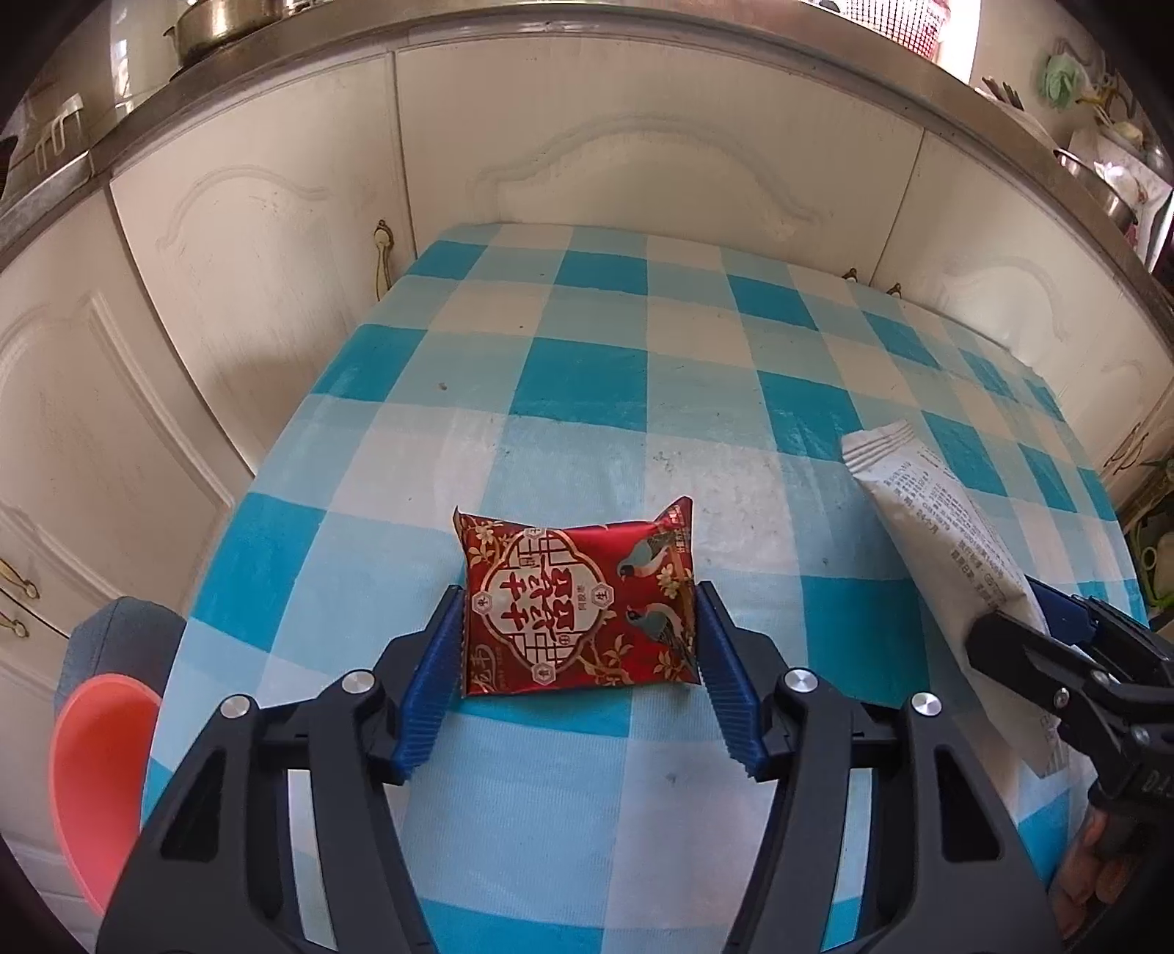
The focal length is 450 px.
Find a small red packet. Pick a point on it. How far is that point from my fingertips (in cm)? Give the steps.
Where the fingertips would meet: pixel (579, 596), depth ≈ 13.1 cm
Small red packet: pixel (572, 607), depth ≈ 11.0 cm
Forward = object depth - fingertip depth = 11.0 - 13.1 = -2.1 cm
Right of the fingertips ≈ -0.2 cm
Down from the fingertips ≈ -0.3 cm
Distance = sqrt(forward^2 + right^2 + down^2) = sqrt((-2.1)^2 + (-0.2)^2 + (-0.3)^2) = 2.1 cm
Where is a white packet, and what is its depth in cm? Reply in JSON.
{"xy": [910, 498], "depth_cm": 10.4}
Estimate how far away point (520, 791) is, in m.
0.096
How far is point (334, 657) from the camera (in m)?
0.113
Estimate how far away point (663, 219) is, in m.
0.304
